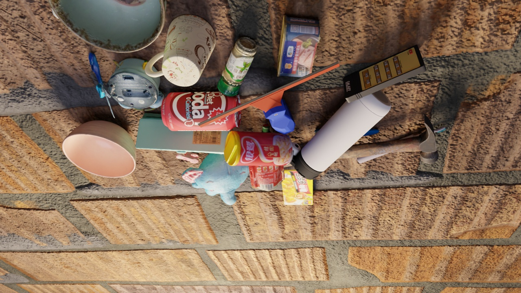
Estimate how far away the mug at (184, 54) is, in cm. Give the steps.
Opposite edges: (200, 17), (168, 80)
Real size across the line of sight ≈ 11.6 cm
Apparent size = √((200 − 168)² + (80 − 17)²) = 71 px
Focal length ≈ 370 px
Distance = focal length × real size / apparent size = 370 × 11.6 / 71 = 60.5 cm
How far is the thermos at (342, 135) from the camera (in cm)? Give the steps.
Opposite edges: (297, 170), (383, 92)
Real size across the line of sight ≈ 22.6 cm
Apparent size = √((383 − 297)² + (170 − 92)²) = 116 px
Distance = focal length × real size / apparent size = 370 × 22.6 / 116 = 72.1 cm
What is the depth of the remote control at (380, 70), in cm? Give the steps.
Opposite edges: (344, 91), (422, 57)
Real size across the line of sight ≈ 14.4 cm
Apparent size = √((422 − 344)² + (91 − 57)²) = 85 px
Distance = focal length × real size / apparent size = 370 × 14.4 / 85 = 62.7 cm
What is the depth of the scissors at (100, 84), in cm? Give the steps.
Opposite edges: (89, 52), (114, 118)
Real size across the line of sight ≈ 12.7 cm
Apparent size = √((114 − 89)² + (118 − 52)²) = 71 px
Distance = focal length × real size / apparent size = 370 × 12.7 / 71 = 66.2 cm
